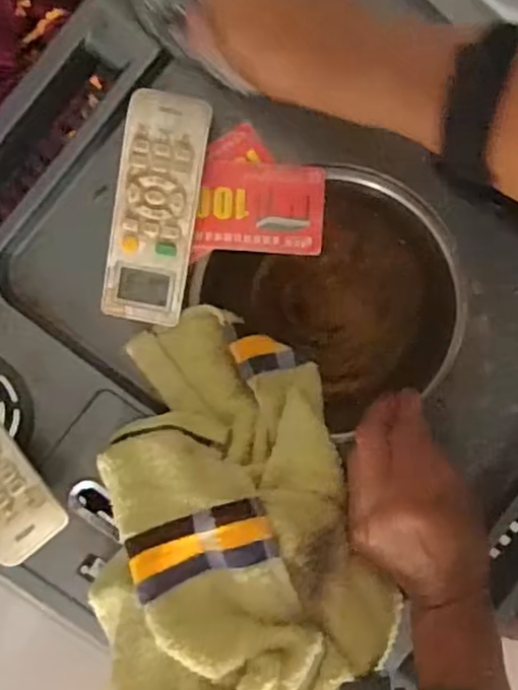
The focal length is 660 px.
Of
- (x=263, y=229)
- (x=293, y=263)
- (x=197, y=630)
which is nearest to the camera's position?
(x=197, y=630)

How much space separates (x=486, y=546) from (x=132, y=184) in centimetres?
30.7

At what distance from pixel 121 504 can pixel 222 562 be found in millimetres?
67

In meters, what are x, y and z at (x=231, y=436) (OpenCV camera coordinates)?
(-0.015, 0.057, 0.422)

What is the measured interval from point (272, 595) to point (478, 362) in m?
0.191

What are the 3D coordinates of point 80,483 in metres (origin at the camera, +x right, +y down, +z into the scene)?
(-0.106, 0.085, 0.433)

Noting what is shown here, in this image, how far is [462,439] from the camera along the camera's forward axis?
418mm

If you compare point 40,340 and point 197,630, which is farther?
point 40,340

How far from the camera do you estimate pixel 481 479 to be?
1.360 feet

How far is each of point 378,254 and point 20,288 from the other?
0.808ft

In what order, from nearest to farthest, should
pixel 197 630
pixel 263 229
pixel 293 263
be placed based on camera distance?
pixel 197 630 → pixel 263 229 → pixel 293 263

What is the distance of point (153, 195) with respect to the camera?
15.83 inches

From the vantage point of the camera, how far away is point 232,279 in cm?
50.1

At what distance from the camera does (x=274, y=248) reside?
1.374ft

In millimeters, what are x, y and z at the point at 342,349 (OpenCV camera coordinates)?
(66, 4, 512)

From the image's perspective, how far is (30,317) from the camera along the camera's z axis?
0.434 metres

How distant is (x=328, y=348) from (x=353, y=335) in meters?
0.022

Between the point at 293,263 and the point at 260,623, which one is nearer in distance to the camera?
the point at 260,623

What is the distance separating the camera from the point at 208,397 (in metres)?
0.428

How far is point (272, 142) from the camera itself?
1.337 ft

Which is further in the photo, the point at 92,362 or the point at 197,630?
the point at 92,362

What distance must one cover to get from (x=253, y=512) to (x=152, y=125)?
231mm

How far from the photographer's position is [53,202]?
0.424 meters
